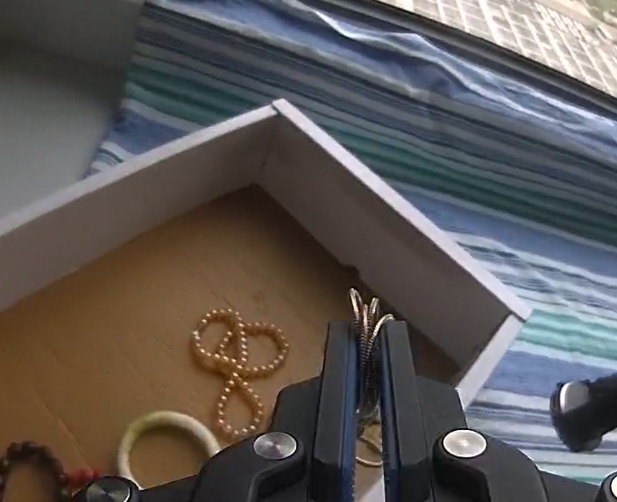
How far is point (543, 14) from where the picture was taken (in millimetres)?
678

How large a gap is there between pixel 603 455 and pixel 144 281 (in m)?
0.49

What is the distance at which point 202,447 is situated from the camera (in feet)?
1.29

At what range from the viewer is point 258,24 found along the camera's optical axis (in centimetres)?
58.0

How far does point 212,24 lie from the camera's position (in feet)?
1.85

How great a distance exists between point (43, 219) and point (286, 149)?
25.1cm

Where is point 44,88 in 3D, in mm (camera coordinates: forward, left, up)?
(591, 331, 191)

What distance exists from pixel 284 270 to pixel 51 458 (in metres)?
0.28

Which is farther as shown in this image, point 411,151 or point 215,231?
point 411,151

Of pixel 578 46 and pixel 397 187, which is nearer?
pixel 397 187

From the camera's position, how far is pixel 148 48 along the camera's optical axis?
576 mm

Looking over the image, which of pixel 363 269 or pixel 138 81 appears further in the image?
pixel 138 81

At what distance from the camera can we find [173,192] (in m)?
0.49

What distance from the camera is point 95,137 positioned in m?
0.57

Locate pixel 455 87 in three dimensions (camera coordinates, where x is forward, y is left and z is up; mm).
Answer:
(608, -174, 194)

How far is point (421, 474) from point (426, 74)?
23.37 inches

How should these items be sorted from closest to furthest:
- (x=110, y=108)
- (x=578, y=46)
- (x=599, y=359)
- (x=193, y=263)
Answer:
(x=193, y=263), (x=599, y=359), (x=110, y=108), (x=578, y=46)

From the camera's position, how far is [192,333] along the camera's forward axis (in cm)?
45.2

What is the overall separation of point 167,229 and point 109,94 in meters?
0.22

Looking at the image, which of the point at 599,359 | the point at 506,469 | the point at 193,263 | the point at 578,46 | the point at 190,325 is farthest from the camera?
the point at 578,46

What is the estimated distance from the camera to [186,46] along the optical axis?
0.58 m

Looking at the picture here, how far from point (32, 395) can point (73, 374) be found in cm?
3.9

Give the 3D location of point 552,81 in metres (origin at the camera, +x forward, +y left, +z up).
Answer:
(0.696, -0.351, 0.242)
